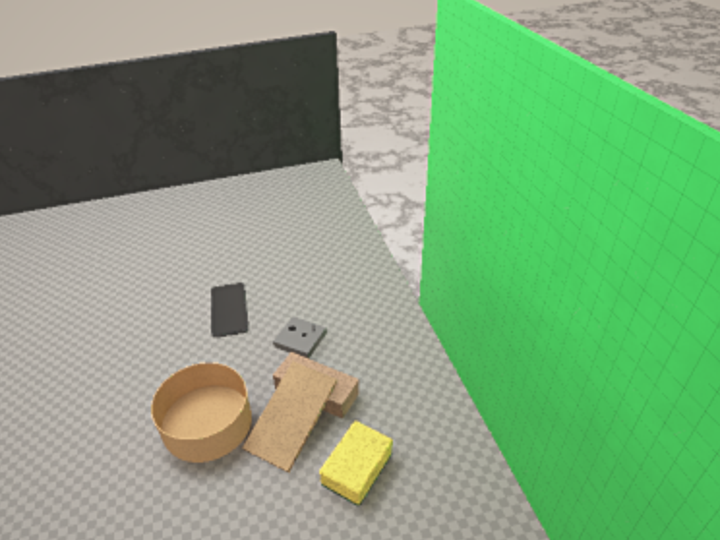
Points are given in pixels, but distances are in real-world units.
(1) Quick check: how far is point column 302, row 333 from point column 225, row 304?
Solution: 18.2 centimetres.
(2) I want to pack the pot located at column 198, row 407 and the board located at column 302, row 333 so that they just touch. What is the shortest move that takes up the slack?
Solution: 11.2 centimetres.
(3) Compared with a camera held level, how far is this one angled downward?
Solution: 39 degrees.
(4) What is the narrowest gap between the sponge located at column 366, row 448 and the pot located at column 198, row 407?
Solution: 14.3 centimetres.
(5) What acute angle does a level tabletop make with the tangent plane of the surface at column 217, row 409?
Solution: 0 degrees.
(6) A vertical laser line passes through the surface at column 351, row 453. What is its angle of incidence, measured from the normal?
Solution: 0 degrees.
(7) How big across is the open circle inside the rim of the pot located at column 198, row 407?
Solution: 14.3 centimetres.
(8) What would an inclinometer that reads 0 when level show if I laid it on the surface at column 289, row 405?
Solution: 17 degrees.
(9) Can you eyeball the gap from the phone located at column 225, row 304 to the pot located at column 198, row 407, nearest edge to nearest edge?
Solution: 11.4 centimetres.
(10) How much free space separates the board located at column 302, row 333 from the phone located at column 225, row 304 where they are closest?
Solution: 6.5 centimetres.
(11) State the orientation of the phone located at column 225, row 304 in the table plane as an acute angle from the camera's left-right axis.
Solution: 77 degrees.
